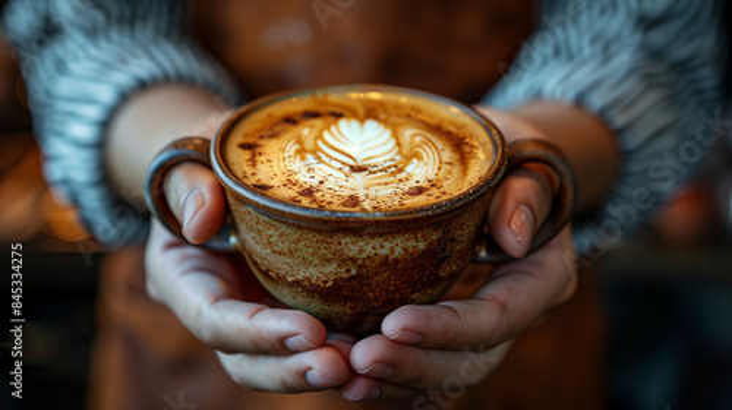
Question: Give me a length estimate for the cappuccino cup at pixel [359, 196]. (Unit: centimetres)
Answer: approximately 15.5 cm

Question: The cappuccino cup at pixel [359, 196] — depth? (Unit: centimetres)
Answer: approximately 33.6 cm

